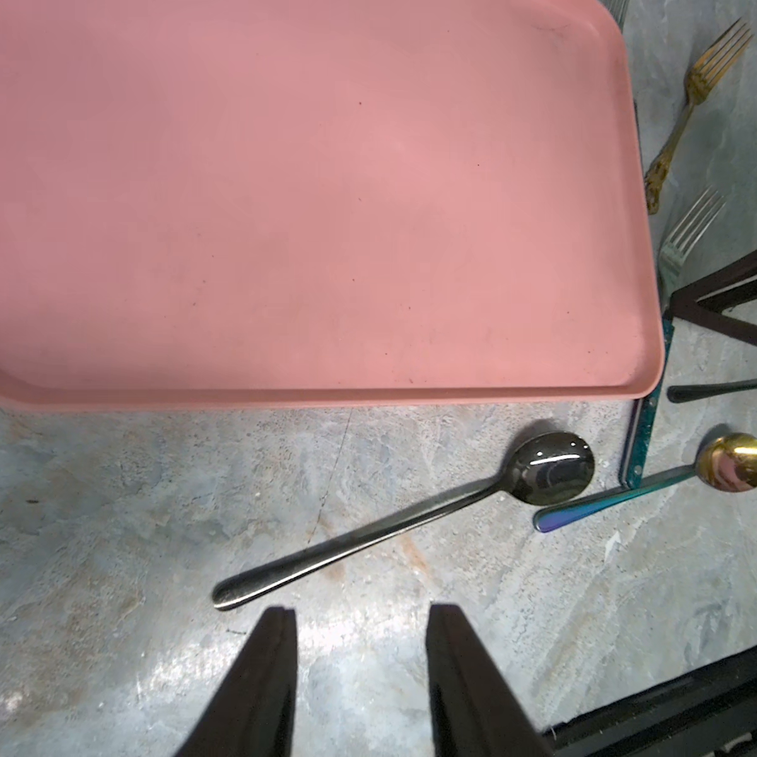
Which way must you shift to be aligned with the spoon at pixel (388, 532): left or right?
right
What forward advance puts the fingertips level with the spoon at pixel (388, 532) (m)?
0.087 m
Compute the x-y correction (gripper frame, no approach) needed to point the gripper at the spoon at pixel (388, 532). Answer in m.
right 0.011 m / down 0.063 m
